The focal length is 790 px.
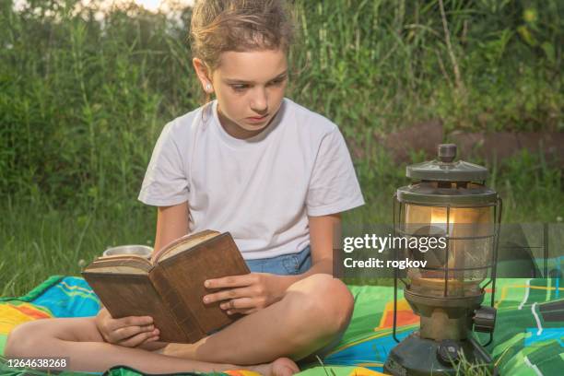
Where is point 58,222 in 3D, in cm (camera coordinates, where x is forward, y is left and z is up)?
(442, 126, -19)

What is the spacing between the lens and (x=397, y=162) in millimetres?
5637

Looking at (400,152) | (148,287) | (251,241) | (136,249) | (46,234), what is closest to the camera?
(148,287)

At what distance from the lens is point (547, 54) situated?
606 centimetres

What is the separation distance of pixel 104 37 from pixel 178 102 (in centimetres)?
67

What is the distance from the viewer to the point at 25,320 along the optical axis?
10.0ft

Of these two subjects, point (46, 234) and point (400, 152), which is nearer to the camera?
point (46, 234)

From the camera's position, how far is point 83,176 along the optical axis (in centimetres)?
519

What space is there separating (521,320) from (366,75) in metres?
2.97

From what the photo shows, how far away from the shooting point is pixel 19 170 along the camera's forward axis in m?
4.86

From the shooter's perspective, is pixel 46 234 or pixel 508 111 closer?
pixel 46 234

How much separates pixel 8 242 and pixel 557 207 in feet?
10.1

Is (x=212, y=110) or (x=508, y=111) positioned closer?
(x=212, y=110)

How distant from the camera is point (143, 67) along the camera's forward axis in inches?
196

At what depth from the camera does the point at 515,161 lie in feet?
17.3

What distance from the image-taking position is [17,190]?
16.1 ft

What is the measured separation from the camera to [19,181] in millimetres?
4688

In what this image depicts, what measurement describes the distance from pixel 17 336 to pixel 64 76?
2644 mm

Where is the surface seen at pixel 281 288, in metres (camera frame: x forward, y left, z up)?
(2.47, 0.00, -0.32)

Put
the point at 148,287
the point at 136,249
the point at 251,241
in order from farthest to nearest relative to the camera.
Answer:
the point at 136,249 → the point at 251,241 → the point at 148,287

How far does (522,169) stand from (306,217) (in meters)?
2.87

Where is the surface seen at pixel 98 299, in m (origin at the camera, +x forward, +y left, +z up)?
(3.31, 0.78, -0.47)

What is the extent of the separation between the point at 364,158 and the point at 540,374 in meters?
3.27
